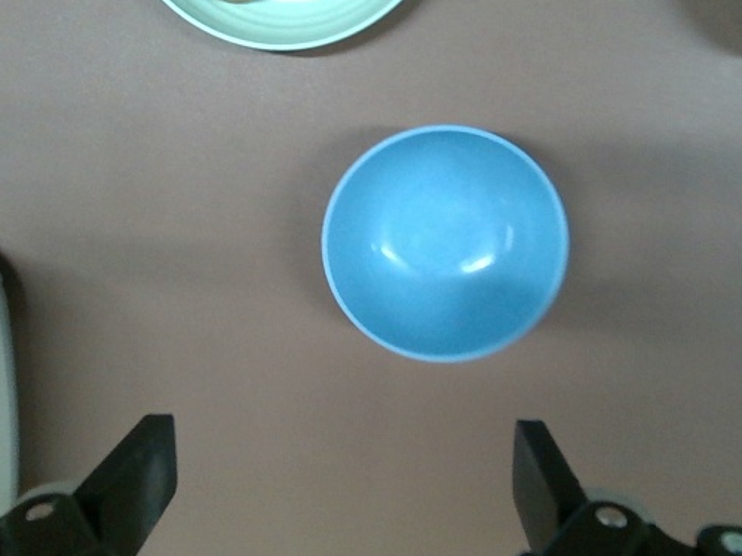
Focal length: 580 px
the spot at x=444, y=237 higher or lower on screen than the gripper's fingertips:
higher
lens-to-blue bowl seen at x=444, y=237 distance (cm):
36.1
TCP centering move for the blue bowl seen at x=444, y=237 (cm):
right: 4.9 / up: 4.2
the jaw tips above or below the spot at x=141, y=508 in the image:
above
